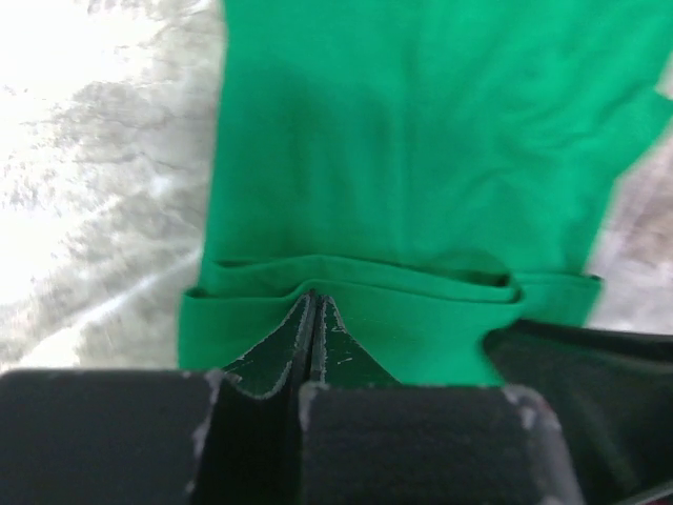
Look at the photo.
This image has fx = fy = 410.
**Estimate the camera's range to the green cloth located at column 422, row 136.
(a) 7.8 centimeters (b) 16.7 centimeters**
b

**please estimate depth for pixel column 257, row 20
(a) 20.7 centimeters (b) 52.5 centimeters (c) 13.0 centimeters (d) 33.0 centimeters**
c

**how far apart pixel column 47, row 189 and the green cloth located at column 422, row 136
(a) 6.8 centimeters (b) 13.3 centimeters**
b

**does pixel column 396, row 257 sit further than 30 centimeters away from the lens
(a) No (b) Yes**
a

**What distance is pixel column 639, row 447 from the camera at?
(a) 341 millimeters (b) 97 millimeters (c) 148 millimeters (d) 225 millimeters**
c

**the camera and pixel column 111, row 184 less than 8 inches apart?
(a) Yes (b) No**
a

